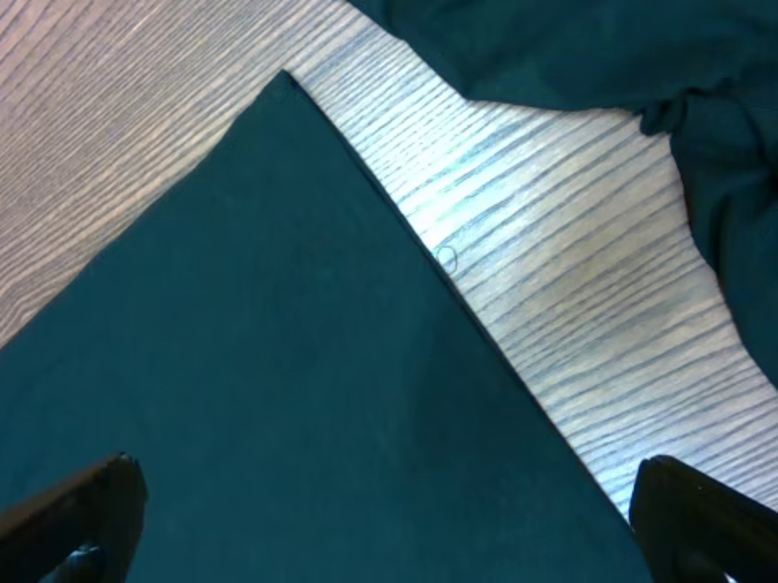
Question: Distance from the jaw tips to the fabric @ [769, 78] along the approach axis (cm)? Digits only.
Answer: 16.5

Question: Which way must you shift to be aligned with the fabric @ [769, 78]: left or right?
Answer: right

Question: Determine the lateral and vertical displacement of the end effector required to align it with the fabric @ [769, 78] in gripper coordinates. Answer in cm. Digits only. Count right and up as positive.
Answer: [15.9, 6.1]

